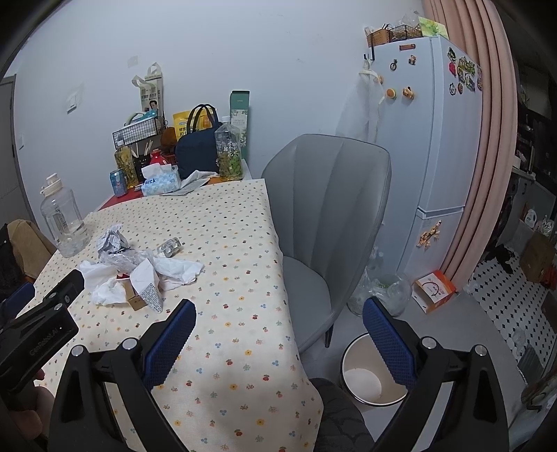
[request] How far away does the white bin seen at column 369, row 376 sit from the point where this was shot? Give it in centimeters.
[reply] Looking through the camera, the white bin seen at column 369, row 376 is about 62.5cm away.
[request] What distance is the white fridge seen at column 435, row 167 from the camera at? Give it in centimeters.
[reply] The white fridge seen at column 435, row 167 sits 69.6cm from the camera.
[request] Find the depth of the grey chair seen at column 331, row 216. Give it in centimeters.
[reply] The distance between the lens and the grey chair seen at column 331, row 216 is 65.8cm.
